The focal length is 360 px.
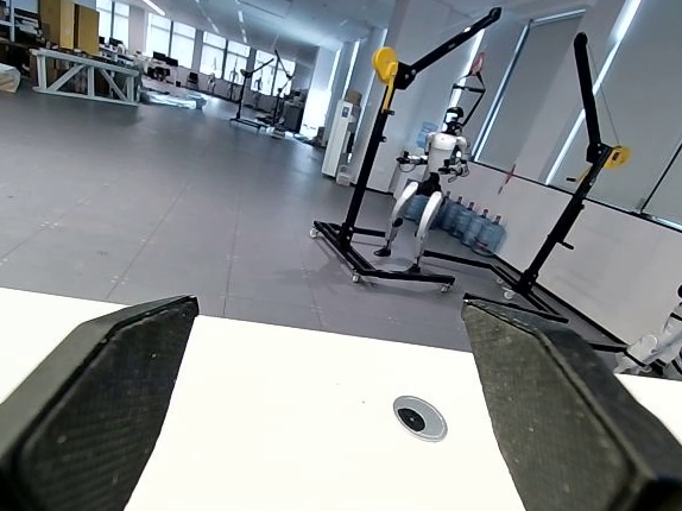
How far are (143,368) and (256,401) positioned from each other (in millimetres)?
269

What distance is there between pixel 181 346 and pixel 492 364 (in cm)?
7.9

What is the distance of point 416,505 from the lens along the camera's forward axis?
270 millimetres

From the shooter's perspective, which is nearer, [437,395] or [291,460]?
[291,460]

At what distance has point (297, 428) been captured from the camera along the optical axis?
0.30 m

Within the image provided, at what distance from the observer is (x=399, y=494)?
0.897ft

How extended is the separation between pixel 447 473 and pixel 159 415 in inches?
11.98

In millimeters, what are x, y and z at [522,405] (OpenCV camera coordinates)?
(36, 30, 71)

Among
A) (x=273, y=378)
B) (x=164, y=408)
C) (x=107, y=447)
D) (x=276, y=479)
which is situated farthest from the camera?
(x=273, y=378)

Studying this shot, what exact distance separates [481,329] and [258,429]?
26.2 centimetres

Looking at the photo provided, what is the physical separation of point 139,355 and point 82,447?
1.9 centimetres

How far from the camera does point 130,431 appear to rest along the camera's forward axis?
69mm

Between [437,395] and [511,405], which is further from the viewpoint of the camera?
[437,395]

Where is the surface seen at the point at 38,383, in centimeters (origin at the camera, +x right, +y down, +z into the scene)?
(-5.1, 2.1, 5.9)

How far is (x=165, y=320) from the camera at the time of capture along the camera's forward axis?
0.279ft

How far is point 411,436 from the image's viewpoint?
1.090 ft

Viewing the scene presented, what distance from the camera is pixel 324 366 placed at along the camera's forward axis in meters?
0.39

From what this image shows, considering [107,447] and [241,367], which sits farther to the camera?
[241,367]

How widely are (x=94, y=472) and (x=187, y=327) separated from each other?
1.67 inches

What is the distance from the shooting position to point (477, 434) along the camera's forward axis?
36.0cm

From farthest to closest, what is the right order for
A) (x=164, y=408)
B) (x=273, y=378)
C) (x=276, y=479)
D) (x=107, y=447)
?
1. (x=273, y=378)
2. (x=276, y=479)
3. (x=164, y=408)
4. (x=107, y=447)

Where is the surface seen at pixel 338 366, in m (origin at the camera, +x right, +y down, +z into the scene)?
(-0.003, 0.125, 0.396)

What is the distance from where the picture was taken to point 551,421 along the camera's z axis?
63 millimetres
